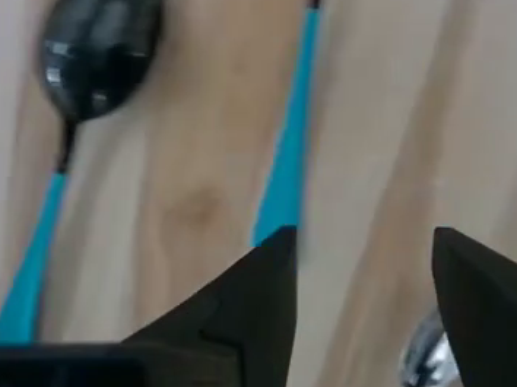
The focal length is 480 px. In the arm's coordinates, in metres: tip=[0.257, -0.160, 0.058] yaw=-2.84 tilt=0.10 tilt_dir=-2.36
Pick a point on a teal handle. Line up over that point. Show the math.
Teal handle: pixel (16, 322)
Spot straight below the gripper: (335, 161)
Gap right in the picture ~ -0.125 m
Gap up in the picture ~ -0.062 m
Picture right, in the arm's axes = (cos(yaw), sin(yaw)) = (cos(-2.84), sin(-2.84)) = (-0.955, -0.297)
Picture up, in the arm's axes = (-sin(yaw), cos(yaw)) = (0.297, -0.955)
Move = gap right * picture right + gap up * picture up = -0.125 * (-0.955, -0.297) + (-0.062) * (0.297, -0.955) = (0.101, 0.096) m
Goal = tip + move = (0.257, -0.160) + (0.101, 0.096) = (0.358, -0.064) m
Distance to move = sqrt(0.101**2 + 0.096**2) = 0.139 m
Lined up to begin with (within 0.02 m)? 0.139 >= 0.02, so no
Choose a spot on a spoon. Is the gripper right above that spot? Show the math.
Spoon: pixel (104, 25)
Spot straight below the gripper: (335, 161)
Gap right in the picture ~ -0.073 m
Gap up in the picture ~ 0.048 m
Picture right, in the arm's axes = (cos(yaw), sin(yaw)) = (cos(-2.84), sin(-2.84)) = (-0.955, -0.297)
Picture up, in the arm's axes = (-sin(yaw), cos(yaw)) = (0.297, -0.955)
Move = gap right * picture right + gap up * picture up = -0.073 * (-0.955, -0.297) + 0.048 * (0.297, -0.955) = (0.084, -0.024) m
Goal = tip + move = (0.257, -0.160) + (0.084, -0.024) = (0.341, -0.184) m
Distance to move = sqrt(0.084**2 + (-0.024)**2) = 0.087 m
Lined up (within 0.02 m)? 0.087 >= 0.02, so no
